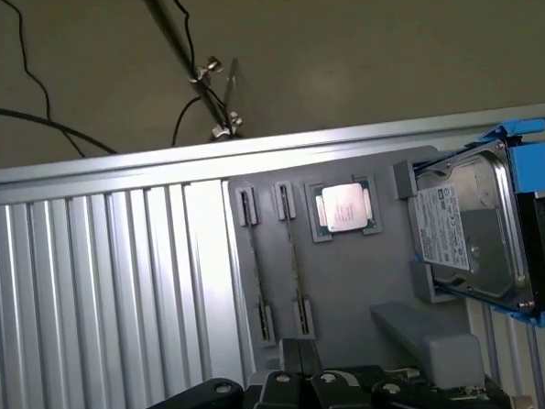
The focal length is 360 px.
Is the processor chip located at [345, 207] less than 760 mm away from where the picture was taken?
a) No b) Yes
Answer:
b)
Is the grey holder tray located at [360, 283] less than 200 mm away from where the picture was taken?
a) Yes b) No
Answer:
b)
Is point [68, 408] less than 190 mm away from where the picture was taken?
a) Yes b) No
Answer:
b)
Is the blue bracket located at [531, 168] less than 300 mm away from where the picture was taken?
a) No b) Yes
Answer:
b)
